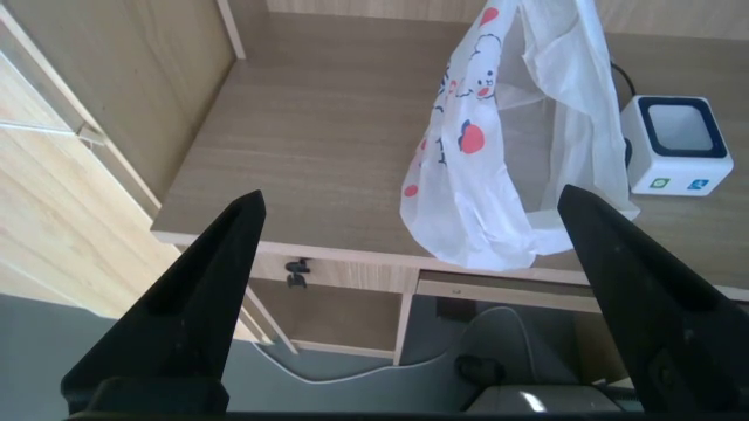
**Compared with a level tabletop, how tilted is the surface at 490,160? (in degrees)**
47

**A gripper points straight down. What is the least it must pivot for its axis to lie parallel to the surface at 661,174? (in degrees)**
10

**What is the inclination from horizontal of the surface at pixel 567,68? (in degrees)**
70

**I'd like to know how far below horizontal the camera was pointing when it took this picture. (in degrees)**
55

